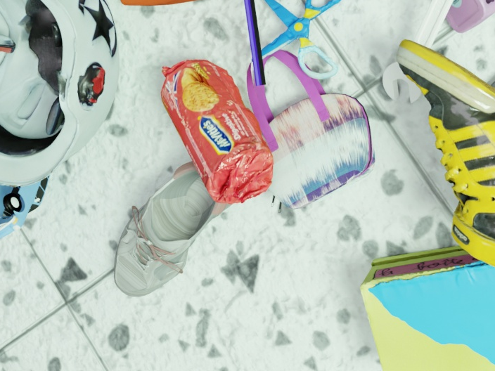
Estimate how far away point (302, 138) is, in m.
0.66
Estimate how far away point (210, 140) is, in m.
0.64
